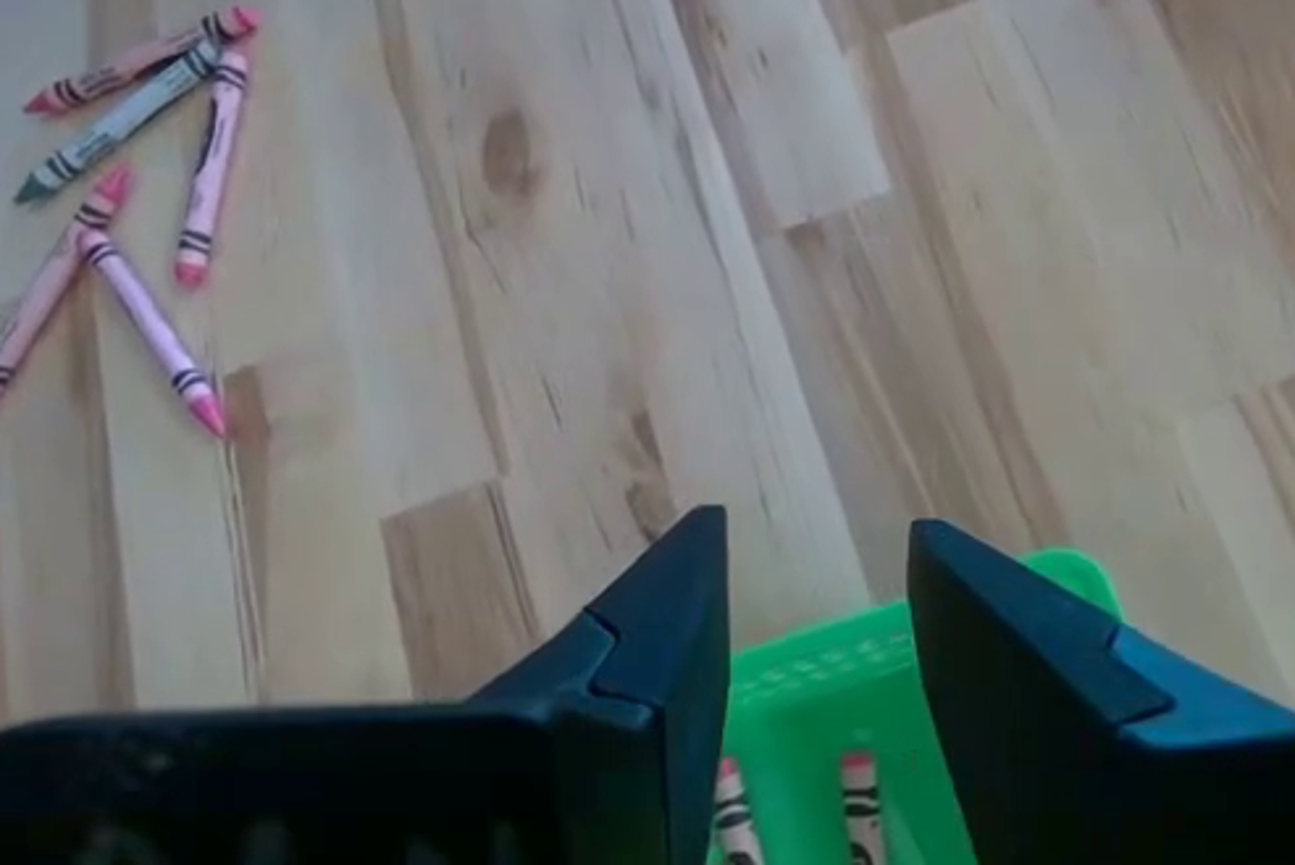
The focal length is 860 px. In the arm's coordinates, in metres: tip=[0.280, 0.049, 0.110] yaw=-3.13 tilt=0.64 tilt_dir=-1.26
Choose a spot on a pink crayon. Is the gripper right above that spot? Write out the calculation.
Pink crayon: pixel (17, 335)
Where the gripper would land: (898, 585)
Error right in the image ≈ -0.291 m
Error up in the image ≈ 0.083 m
Image right, in the arm's axes = (cos(yaw), sin(yaw)) = (cos(-3.13), sin(-3.13)) = (-1.000, -0.012)
Image up, in the arm's axes = (-sin(yaw), cos(yaw)) = (0.012, -1.000)
Move = error right × image right + error up × image up = -0.291 × (-1.000, -0.012) + 0.083 × (0.012, -1.000) = (0.292, -0.080) m
New position = tip + move = (0.280, 0.049) + (0.292, -0.080) = (0.572, -0.031) m
Length of the move = √(0.292² + (-0.080)²) = 0.303 m
Lined up (within 0.02 m)? 0.303 ≥ 0.02, so no
